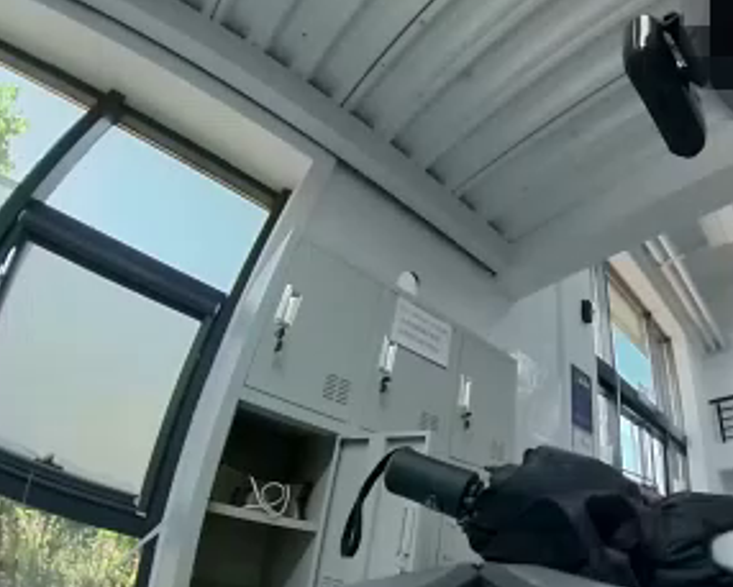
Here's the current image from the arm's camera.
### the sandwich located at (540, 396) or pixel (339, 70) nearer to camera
no sandwich in view

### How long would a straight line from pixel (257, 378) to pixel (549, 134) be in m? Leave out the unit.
1.78

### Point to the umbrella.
(613, 508)

